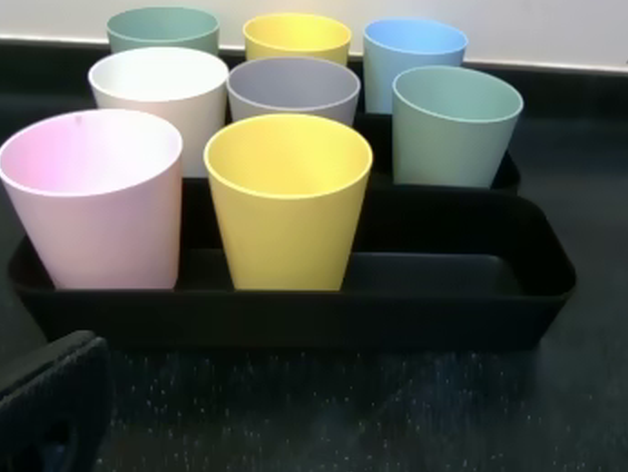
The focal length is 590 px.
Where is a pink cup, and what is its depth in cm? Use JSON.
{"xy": [93, 198], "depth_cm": 23.3}
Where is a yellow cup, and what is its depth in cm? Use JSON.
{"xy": [289, 202], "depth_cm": 23.4}
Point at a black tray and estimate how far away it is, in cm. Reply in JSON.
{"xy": [518, 260], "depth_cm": 33.4}
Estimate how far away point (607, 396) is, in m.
0.274
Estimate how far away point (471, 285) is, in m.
0.331
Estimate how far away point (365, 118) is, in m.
0.400
